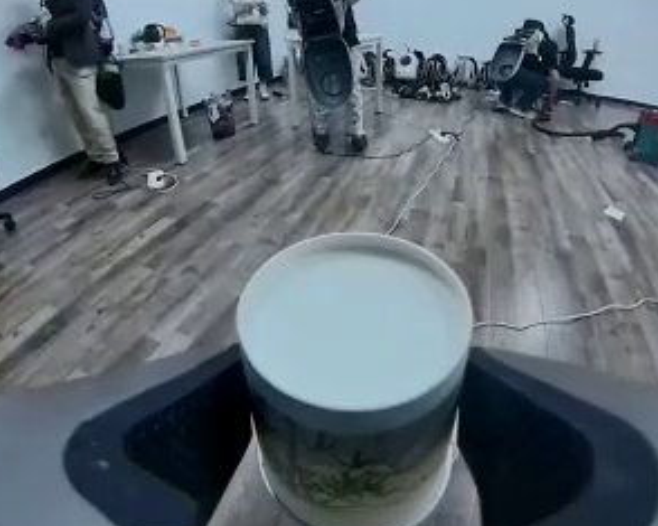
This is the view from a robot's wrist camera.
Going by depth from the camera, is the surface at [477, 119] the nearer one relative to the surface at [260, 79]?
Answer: yep
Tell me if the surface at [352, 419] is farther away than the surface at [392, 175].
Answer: nope
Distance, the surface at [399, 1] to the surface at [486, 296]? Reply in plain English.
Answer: Looks like 4.71m.
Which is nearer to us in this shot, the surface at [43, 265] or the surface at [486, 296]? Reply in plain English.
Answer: Pretty sure it's the surface at [486, 296].
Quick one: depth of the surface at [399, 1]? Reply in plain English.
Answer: Roughly 3.85m from the viewpoint.
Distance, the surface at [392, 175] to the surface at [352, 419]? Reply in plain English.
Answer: The distance is about 2.01m.
